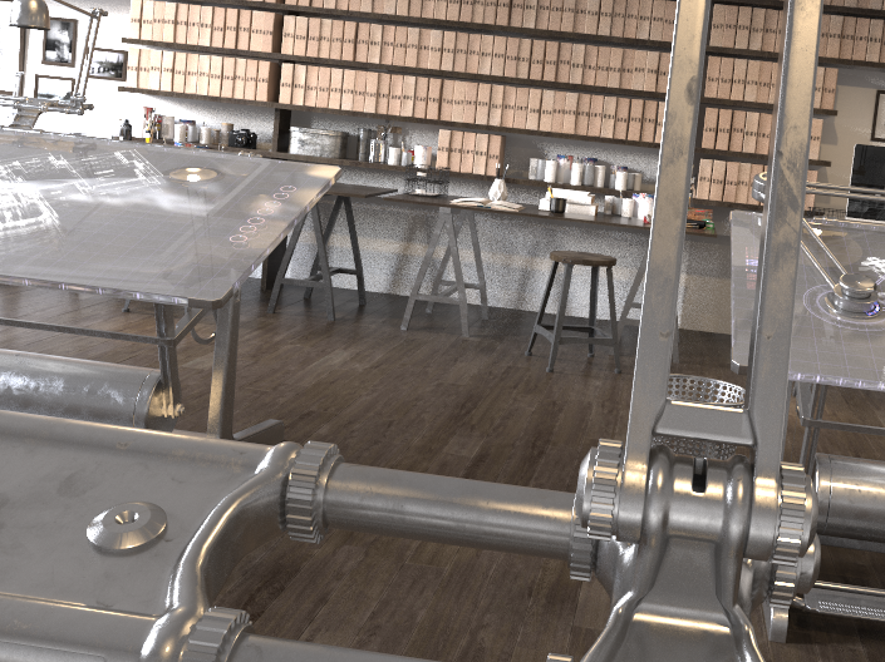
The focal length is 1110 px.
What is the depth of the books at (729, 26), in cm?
602.7
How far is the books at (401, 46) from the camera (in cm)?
620.6
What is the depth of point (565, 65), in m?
6.098
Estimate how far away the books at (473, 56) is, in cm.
617.3
